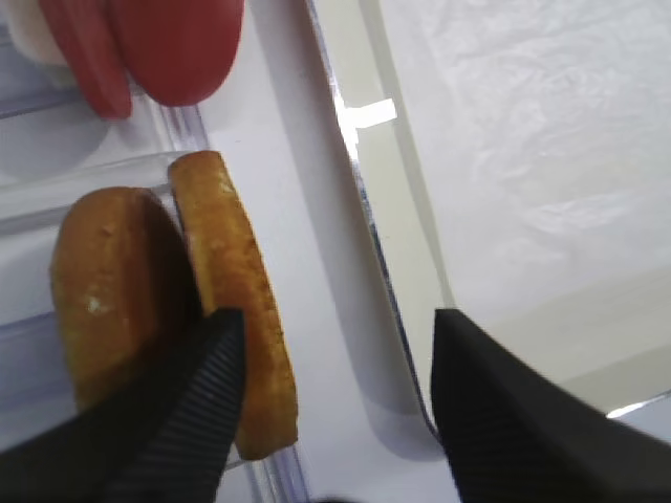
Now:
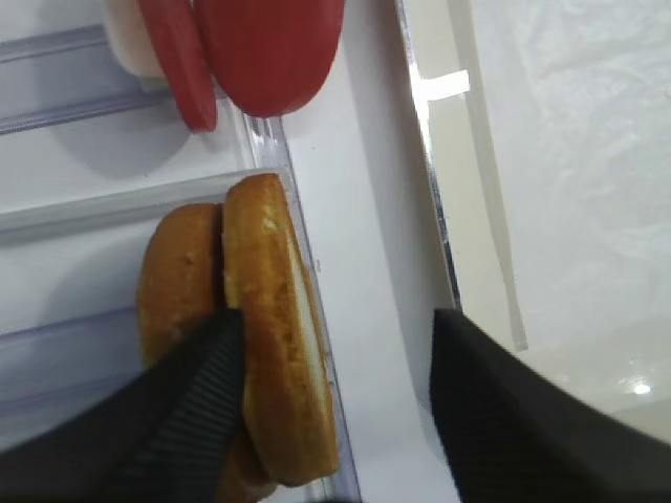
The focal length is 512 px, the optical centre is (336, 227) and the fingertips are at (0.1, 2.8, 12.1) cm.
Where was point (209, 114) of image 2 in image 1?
[120, 103]
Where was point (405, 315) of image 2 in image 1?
[340, 300]
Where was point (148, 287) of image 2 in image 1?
[62, 260]
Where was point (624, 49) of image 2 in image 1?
[526, 38]
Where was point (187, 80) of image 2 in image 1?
[88, 62]
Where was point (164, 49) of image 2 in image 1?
[60, 31]
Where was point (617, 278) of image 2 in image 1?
[539, 254]
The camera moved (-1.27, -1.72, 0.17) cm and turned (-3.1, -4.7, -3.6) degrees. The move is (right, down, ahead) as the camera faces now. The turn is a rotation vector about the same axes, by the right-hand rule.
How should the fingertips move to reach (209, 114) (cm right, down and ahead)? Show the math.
Match in image 1: (120, 103)
Lens distortion: small
Without the rotation = (120, 103) rotated by (3.1, 4.7, 3.6) degrees = (174, 66)
Shift in y = 66 - 114 = -48 px
Pixels from centre = 66 - 227 = -161 px
Depth = (focal length · move down - pixels from centre · move ahead) / shift = (512 · (-1.72) - (-161) · 0.17) / (-48) = (-880.64 - (-27.37)) / (-48) = -853.27 / (-48) = 17.8 cm
Right of the camera = (x - centre x) · depth / focal length = (209 - 336) · 17.8 / 512 = -4.4 cm
Down from the camera = (y - centre y) · depth / focal length = (114 - 227) · 17.8 / 512 = -3.9 cm
From the fingertips = (right, down, depth) - fingertips = (-4.4, -3.9, 17.8) - (0.1, 2.8, 12.1) = (-4.5, -6.7, 5.7) cm
Between the fingers? no
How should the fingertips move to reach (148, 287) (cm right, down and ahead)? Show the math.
Match in image 1: (62, 260)
Lens distortion: small
Without the rotation = (62, 260) rotated by (3.1, 4.7, 3.6) degrees = (114, 216)
Shift in y = 216 - 287 = -71 px
Pixels from centre = 216 - 227 = -11 px
Depth = (focal length · move down - pixels from centre · move ahead) / shift = (512 · (-1.72) - (-11) · 0.17) / (-71) = (-880.64 - (-1.87)) / (-71) = -878.77 / (-71) = 12.4 cm
Right of the camera = (x - centre x) · depth / focal length = (148 - 336) · 12.4 / 512 = -4.6 cm
Down from the camera = (y - centre y) · depth / focal length = (287 - 227) · 12.4 / 512 = 1.5 cm
From the fingertips = (right, down, depth) - fingertips = (-4.6, 1.5, 12.4) - (0.1, 2.8, 12.1) = (-4.7, -1.3, 0.3) cm
Between the fingers? maybe
